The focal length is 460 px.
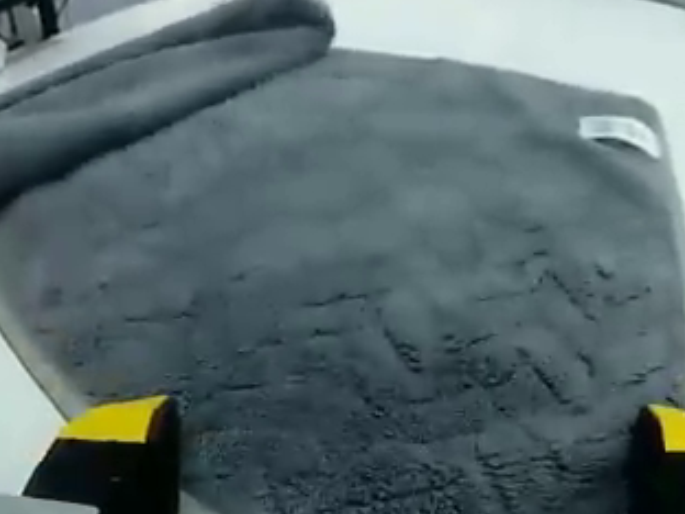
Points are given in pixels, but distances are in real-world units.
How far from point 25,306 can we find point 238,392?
0.353ft

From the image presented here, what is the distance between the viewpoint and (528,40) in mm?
401

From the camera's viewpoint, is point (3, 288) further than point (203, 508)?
Yes

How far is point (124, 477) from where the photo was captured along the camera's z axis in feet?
0.260

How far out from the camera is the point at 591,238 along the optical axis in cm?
16.8

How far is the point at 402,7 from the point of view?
52.7 cm

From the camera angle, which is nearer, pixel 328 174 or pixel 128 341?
pixel 128 341

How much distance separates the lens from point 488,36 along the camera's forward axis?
0.411 m

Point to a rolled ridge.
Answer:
(137,93)

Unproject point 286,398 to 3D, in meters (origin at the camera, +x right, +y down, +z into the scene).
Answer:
(-0.017, 0.041, 0.130)

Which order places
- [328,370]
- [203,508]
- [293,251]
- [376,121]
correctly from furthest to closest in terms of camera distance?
[376,121], [293,251], [328,370], [203,508]

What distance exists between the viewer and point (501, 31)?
0.426m

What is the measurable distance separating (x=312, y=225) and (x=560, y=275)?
3.93 inches

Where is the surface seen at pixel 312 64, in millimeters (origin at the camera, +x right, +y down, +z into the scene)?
(-26, -153, 349)

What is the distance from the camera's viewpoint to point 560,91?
0.285 meters

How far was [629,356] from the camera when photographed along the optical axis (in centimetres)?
12.5

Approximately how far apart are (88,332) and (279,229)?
8.8 centimetres

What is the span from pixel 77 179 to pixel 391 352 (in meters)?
0.207
